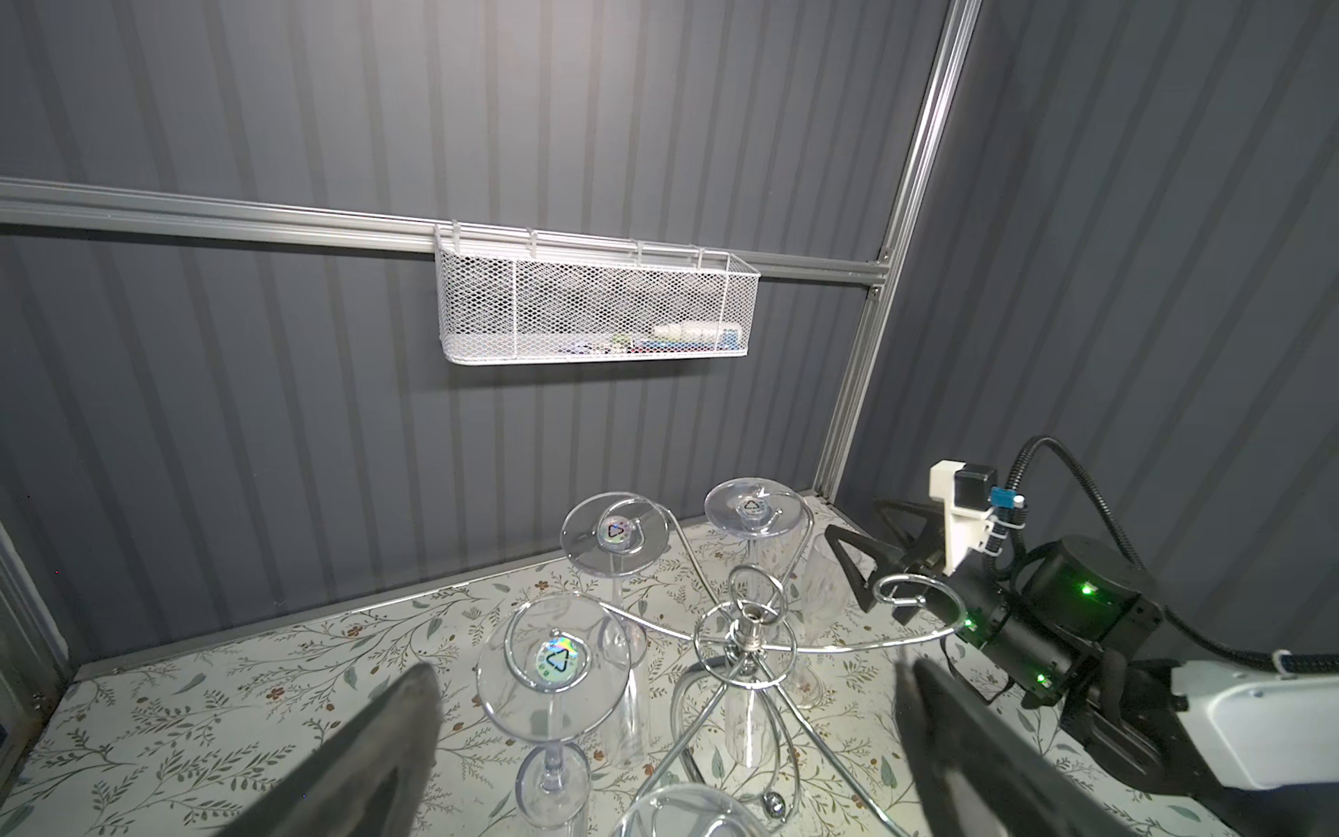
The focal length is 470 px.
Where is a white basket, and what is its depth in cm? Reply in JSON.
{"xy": [541, 298], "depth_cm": 49.9}
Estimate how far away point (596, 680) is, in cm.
22.5
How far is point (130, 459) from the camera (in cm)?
49.1
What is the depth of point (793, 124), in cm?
69.5
